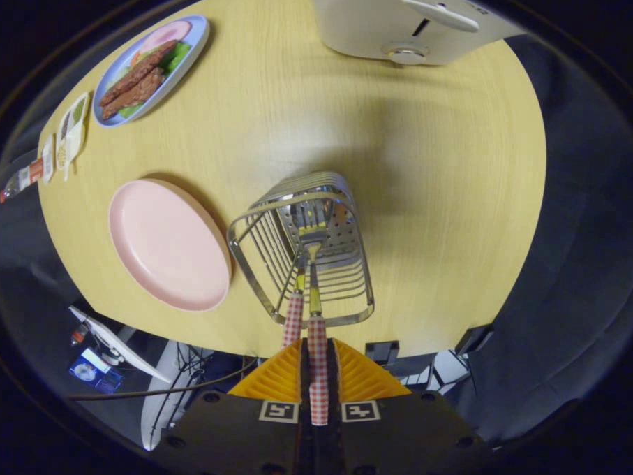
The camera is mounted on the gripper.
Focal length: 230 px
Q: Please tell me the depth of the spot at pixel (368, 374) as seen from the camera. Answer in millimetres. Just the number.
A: 88
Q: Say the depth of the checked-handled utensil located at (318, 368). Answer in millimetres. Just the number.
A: 106
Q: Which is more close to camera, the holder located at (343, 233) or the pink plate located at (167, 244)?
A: holder
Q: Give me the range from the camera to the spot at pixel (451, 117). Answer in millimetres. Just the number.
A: 150
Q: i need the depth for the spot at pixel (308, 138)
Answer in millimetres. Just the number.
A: 179
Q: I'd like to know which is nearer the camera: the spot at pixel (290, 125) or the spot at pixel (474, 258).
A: spot at pixel (290, 125)
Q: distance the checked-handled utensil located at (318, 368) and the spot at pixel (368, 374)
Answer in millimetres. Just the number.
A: 31
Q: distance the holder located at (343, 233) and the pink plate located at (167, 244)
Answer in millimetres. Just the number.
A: 222
